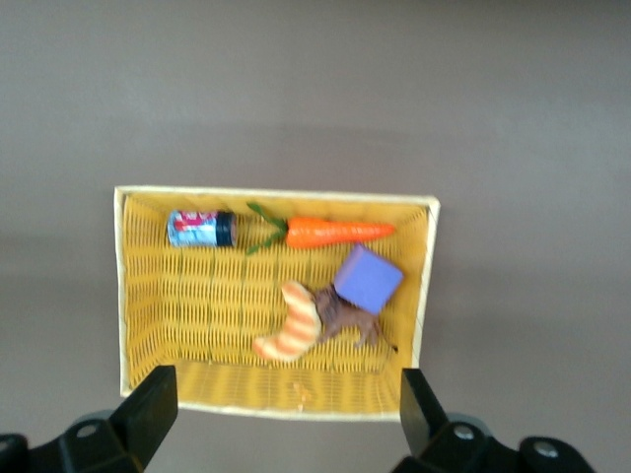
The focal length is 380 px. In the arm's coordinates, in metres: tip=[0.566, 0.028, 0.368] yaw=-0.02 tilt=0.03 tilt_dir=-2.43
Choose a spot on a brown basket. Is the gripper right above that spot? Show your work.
Brown basket: at (195, 304)
Spot straight below the gripper: (313, 248)
Gap right in the picture: about -0.167 m
Gap up in the picture: about -0.084 m
Picture right, in the arm's axes = (cos(yaw), sin(yaw)) = (cos(-0.02), sin(-0.02)) = (1.000, -0.020)
Picture up, in the arm's axes = (-sin(yaw), cos(yaw)) = (0.020, 1.000)
Move = gap right * picture right + gap up * picture up = -0.167 * (1.000, -0.020) + (-0.084) * (0.020, 1.000) = (-0.169, -0.081) m
Target = tip + move = (0.566, 0.028) + (-0.169, -0.081) = (0.397, -0.053) m
Distance to move = sqrt((-0.169)^2 + (-0.081)^2) = 0.187 m
Lined up (within 0.02 m)? 0.187 >= 0.02, so no
